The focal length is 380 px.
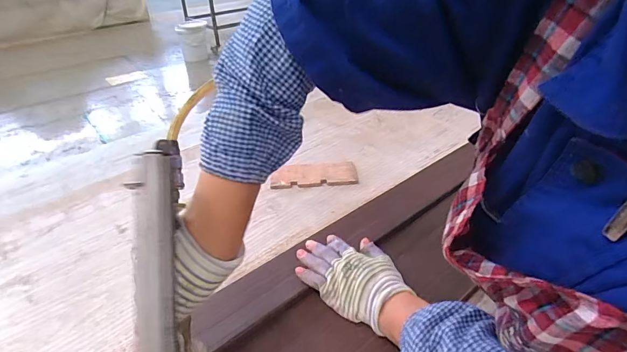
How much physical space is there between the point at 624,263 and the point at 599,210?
29 millimetres

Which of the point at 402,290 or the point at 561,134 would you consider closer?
the point at 561,134

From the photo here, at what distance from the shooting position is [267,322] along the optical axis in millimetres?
452

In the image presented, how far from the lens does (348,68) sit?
0.284m

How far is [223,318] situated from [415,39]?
0.379m

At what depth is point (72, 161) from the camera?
34.43 inches

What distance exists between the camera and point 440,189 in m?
0.665

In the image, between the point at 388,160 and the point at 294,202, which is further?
the point at 388,160

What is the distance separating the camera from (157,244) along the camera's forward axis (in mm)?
257

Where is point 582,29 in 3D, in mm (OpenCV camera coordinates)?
(143, -78, 201)

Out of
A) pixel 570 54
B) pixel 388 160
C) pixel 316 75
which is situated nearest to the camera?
pixel 570 54

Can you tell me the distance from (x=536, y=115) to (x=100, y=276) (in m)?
0.604

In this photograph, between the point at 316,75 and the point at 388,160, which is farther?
the point at 388,160

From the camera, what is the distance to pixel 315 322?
0.453 metres

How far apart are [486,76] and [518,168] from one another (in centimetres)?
7.6

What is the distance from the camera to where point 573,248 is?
20.3cm

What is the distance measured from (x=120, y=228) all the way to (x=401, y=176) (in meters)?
0.537

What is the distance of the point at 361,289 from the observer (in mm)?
454

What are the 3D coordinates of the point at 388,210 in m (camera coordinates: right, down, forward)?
(0.126, 0.057, 0.632)

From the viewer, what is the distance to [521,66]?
0.239 meters

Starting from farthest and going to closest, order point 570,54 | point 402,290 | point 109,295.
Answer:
point 109,295 → point 402,290 → point 570,54

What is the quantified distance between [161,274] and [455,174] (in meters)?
0.575

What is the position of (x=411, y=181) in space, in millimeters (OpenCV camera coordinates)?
(182, 10, 704)
